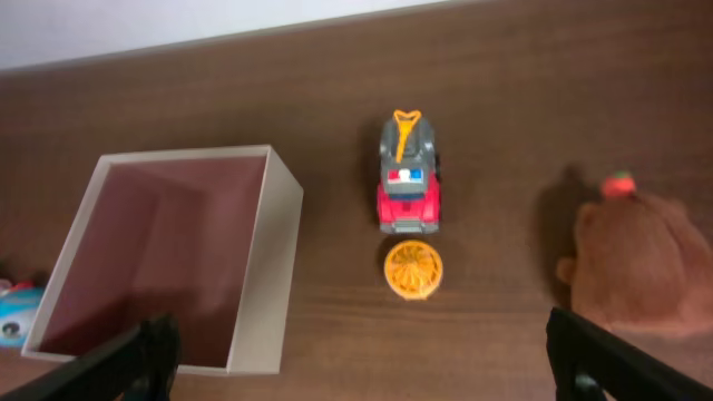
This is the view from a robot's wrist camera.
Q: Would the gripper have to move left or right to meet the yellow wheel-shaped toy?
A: right
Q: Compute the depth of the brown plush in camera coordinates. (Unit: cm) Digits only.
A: 24.2
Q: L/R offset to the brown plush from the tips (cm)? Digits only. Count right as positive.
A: 19.2
